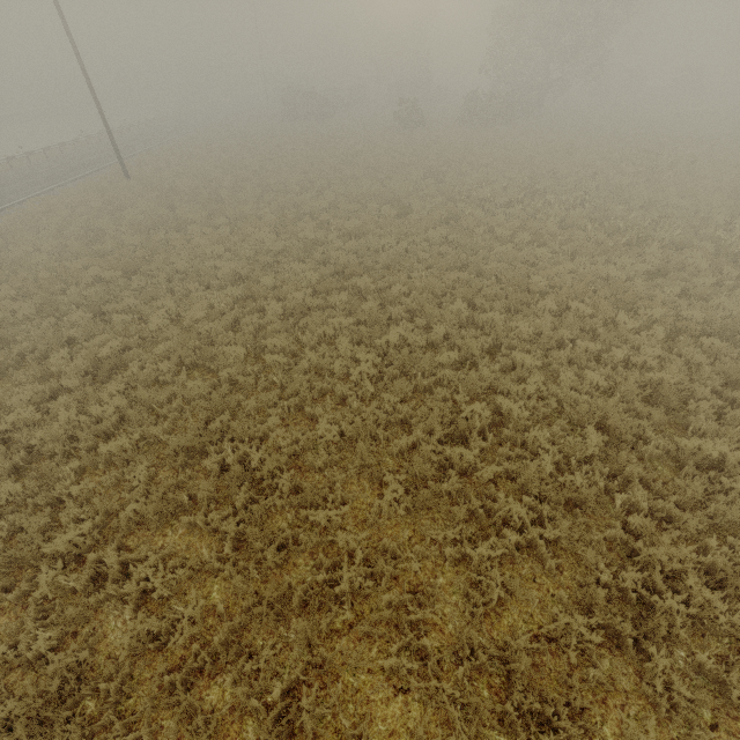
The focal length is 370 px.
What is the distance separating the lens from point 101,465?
282 inches

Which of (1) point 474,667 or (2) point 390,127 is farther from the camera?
(2) point 390,127

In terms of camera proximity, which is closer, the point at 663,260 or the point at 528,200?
the point at 663,260

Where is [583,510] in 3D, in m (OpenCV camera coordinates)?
(3.54, 2.33, 6.14)

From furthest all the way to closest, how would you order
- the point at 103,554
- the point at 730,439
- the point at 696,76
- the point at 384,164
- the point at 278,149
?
the point at 696,76
the point at 278,149
the point at 384,164
the point at 730,439
the point at 103,554

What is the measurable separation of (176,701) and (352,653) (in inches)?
85.8

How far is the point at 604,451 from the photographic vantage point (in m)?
7.01

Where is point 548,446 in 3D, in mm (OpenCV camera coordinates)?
(3285, 1414, 6805)

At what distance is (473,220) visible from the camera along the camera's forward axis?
1639cm

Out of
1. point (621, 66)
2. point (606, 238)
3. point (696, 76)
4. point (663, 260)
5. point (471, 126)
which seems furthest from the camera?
point (621, 66)

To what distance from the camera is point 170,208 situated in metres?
19.4

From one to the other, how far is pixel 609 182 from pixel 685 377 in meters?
16.5

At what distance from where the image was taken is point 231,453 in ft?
23.0

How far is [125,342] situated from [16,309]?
14.8 feet

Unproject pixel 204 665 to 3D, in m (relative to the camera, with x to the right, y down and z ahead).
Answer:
(-2.16, 3.85, 4.82)

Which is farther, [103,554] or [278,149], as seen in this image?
[278,149]

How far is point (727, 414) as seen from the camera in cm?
705

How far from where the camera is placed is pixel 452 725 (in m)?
4.33

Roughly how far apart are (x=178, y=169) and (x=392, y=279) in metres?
23.3

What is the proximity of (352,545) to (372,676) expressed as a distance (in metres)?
1.56

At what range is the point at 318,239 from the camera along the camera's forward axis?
15375 mm

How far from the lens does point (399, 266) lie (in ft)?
41.4
